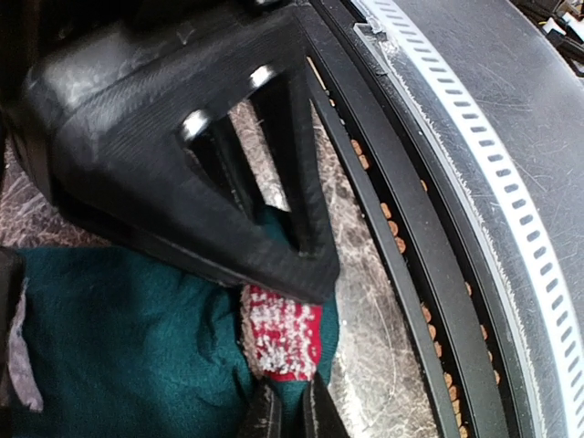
**Question:** Gripper tips nearest to the white perforated strip at (384, 14) or the fabric at (132, 338)?
**Answer:** The fabric.

